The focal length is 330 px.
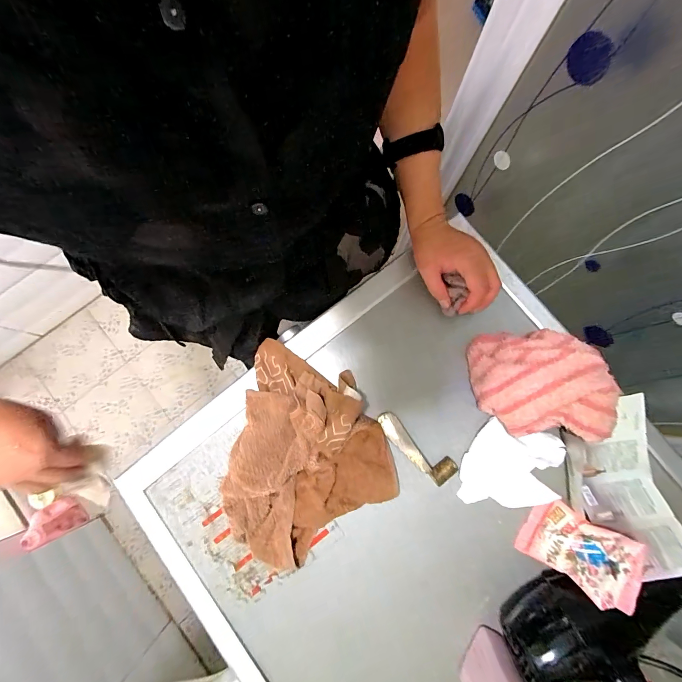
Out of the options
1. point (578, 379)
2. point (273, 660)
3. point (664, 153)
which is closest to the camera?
point (578, 379)

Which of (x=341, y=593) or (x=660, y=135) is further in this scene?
(x=660, y=135)

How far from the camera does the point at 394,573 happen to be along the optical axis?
0.41 metres

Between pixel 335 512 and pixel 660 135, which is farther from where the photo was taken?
pixel 660 135

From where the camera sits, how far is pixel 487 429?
1.343 feet

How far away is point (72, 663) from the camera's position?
0.87 meters

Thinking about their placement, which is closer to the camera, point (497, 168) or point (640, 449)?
point (640, 449)

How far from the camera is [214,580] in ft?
1.36

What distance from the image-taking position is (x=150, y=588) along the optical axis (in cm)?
116.2

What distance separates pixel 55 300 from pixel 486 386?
1604mm

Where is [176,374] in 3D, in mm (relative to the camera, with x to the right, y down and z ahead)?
(-657, 135, 1337)

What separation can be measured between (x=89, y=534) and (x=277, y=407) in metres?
1.24

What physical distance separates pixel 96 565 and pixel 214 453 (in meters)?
1.11

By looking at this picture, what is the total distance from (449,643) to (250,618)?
23.8cm

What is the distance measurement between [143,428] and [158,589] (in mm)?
562

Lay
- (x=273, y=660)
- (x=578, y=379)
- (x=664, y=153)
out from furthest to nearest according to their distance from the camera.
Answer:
(x=664, y=153) > (x=273, y=660) > (x=578, y=379)

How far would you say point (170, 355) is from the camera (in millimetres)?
1345

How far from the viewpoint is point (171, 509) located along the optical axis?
1.406 ft

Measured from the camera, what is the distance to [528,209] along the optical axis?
0.62m

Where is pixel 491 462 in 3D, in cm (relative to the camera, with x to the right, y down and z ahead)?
(18.3, 14.7, 40.5)

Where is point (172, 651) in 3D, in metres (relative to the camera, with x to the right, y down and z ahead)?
(-0.541, 1.001, 1.075)

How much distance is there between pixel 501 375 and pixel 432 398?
11.0 centimetres

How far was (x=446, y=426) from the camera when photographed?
0.44m
